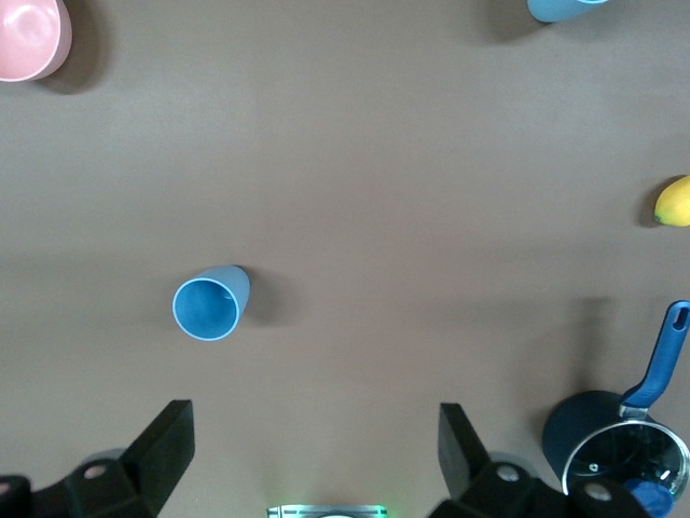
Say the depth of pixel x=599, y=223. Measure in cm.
about 55.9 cm

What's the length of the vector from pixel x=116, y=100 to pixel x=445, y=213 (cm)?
about 45.0 cm

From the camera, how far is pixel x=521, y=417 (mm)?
about 634 mm

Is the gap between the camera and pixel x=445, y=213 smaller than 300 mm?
no

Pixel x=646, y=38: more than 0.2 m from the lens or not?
yes

